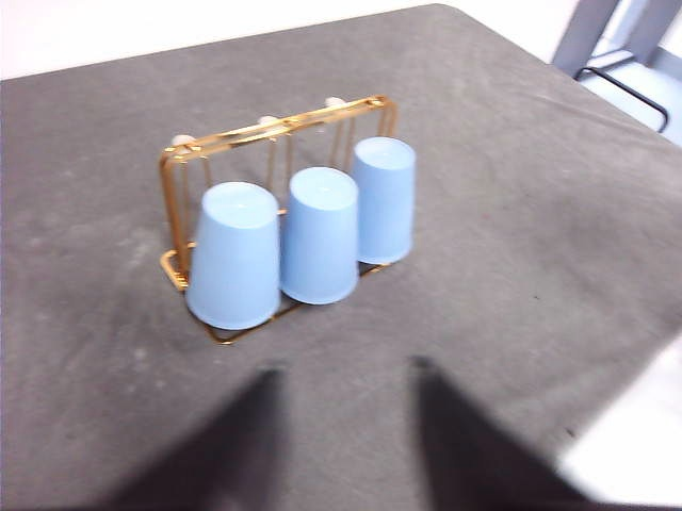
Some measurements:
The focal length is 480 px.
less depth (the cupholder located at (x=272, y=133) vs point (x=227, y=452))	point (x=227, y=452)
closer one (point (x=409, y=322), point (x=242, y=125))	point (x=409, y=322)
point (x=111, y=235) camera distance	52 centimetres
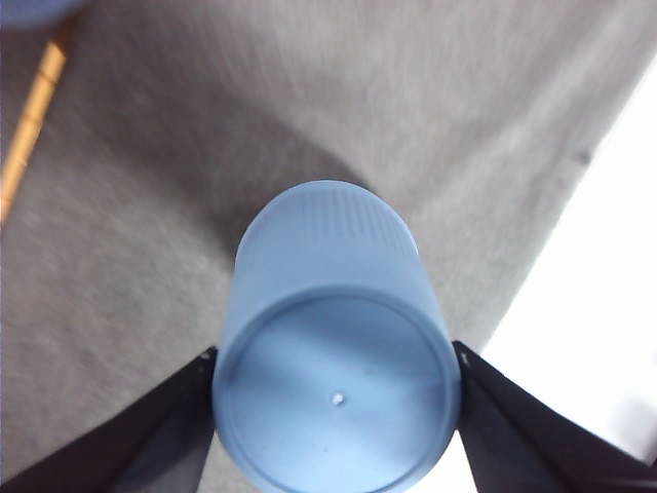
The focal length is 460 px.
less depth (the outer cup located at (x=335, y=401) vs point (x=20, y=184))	the outer cup located at (x=335, y=401)
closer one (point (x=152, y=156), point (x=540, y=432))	point (x=540, y=432)
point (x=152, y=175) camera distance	24 centimetres
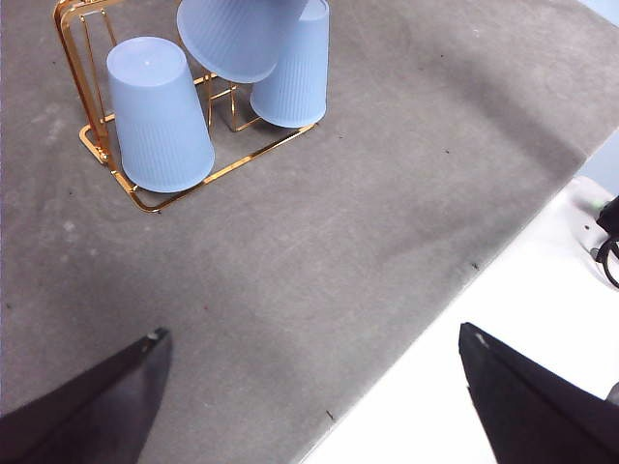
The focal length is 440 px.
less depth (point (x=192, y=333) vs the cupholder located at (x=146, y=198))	point (x=192, y=333)
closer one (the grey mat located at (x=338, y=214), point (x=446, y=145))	the grey mat located at (x=338, y=214)
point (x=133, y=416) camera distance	10 centimetres
